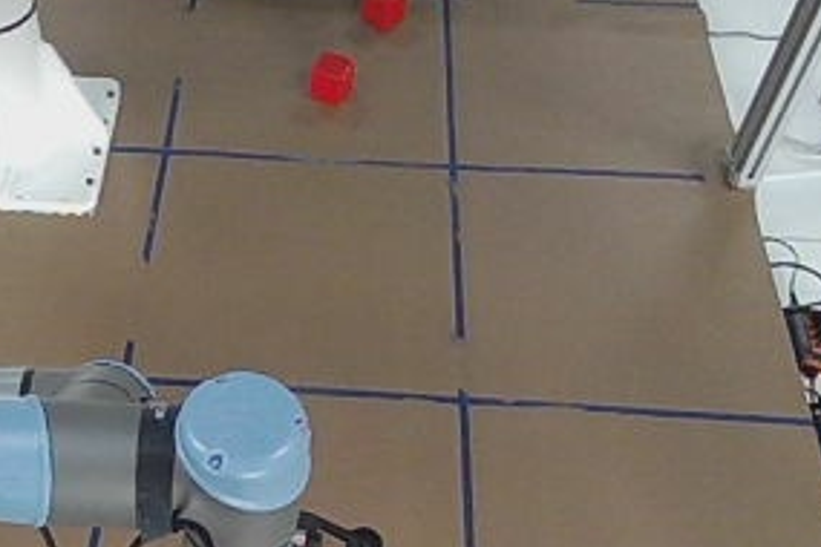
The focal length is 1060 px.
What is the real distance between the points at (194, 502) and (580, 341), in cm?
82.2
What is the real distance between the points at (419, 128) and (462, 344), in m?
0.394
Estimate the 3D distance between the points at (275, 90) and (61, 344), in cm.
55.0
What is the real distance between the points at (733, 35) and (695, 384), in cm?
86.7
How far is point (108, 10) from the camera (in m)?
1.666
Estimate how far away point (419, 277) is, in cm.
134.9
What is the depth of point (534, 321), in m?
1.311
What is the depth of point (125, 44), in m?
1.625
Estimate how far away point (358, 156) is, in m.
1.476
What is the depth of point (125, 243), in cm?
138.2
